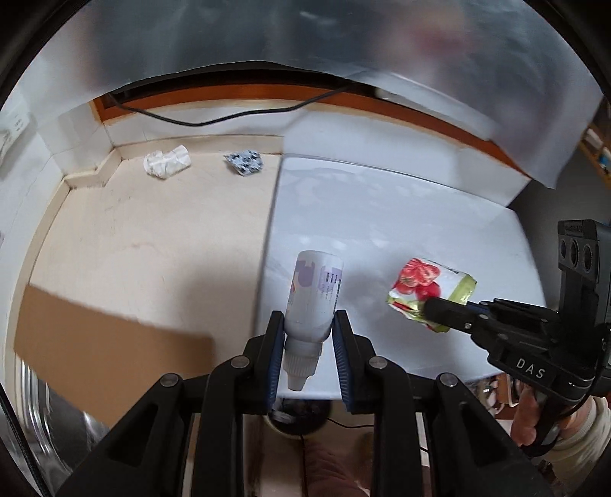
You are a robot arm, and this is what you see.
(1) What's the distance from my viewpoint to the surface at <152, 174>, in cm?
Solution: 35.6
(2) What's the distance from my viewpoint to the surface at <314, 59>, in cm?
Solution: 21.2
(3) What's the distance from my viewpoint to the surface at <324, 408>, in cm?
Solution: 71.9
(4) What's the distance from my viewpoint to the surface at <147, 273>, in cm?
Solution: 28.2
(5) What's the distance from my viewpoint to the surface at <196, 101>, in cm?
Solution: 30.0
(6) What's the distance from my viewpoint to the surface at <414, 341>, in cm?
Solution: 27.5
